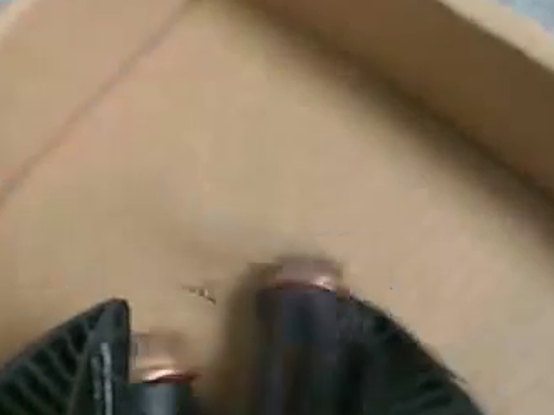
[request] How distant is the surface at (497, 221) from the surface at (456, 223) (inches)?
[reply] 0.3 inches.
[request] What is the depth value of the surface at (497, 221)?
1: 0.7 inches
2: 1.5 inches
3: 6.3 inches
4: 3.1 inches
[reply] 3
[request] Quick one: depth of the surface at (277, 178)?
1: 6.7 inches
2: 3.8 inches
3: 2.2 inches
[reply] 1
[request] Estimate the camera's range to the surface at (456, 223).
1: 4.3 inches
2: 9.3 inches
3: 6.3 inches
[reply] 3
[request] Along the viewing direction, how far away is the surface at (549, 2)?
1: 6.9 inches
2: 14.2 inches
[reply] 1
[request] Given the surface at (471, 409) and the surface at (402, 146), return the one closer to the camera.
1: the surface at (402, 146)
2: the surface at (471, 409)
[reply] 2
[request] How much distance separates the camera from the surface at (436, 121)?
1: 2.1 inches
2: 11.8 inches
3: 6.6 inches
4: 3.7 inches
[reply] 3
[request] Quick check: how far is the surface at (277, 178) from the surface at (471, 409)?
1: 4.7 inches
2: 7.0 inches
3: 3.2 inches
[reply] 3
